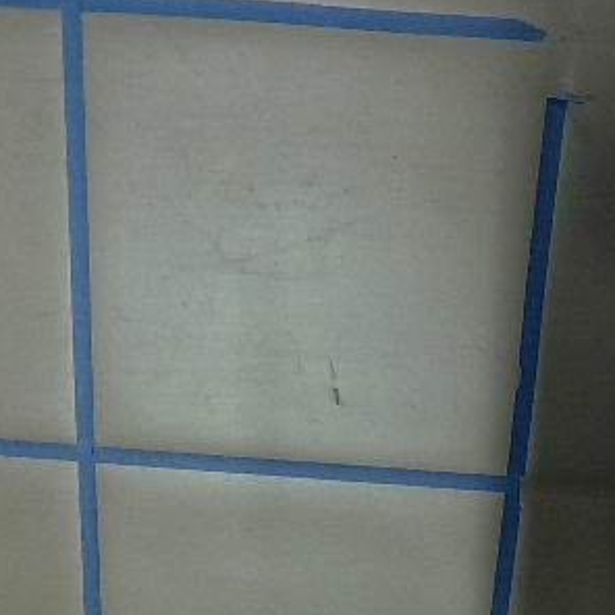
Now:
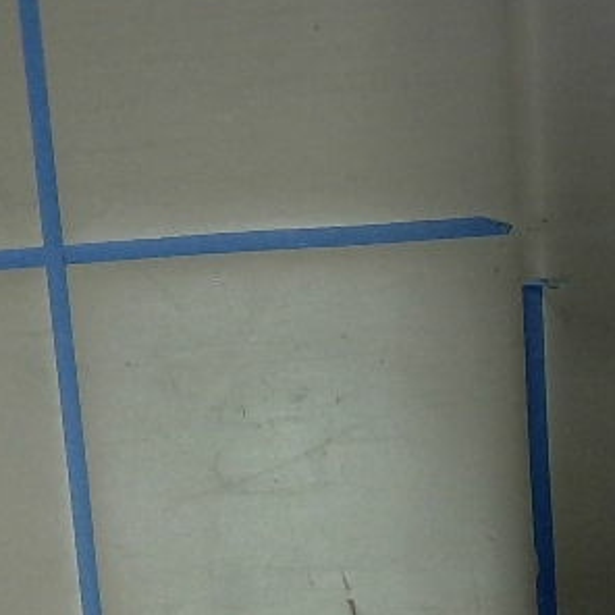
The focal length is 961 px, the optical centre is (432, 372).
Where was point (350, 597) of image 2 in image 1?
[335, 385]
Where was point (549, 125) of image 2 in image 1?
out of view
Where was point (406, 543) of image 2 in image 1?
[396, 341]
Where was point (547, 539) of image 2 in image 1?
[533, 354]
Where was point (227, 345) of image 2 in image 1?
[241, 119]
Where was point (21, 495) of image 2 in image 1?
[20, 245]
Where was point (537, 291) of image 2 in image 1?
[561, 106]
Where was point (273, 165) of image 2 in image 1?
out of view
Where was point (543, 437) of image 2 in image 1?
[544, 254]
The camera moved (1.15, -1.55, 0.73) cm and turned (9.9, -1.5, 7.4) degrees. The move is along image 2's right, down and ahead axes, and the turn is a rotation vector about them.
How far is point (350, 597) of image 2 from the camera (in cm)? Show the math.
Match in image 1: (335, 385)
Lens distortion: small
Without the rotation = (335, 385) rotated by (-9.9, 1.5, -7.4) degrees = (372, 564)
Disparity in y = 564 - 597 = -33 px
Pixels from centre = 564 - 372 = 192 px
Depth = (focal length × move down - pixels from centre × move ahead) / disparity = (961 × (-1.55) - 192 × 0.73) / (-33) = (-1489.55 - 140.16) / (-33) = -1629.71 / (-33) = 49.4 cm
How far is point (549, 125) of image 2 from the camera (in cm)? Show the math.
Match in image 1: out of view, so can't triangulate
Depth by eye ≈ 47.1 cm
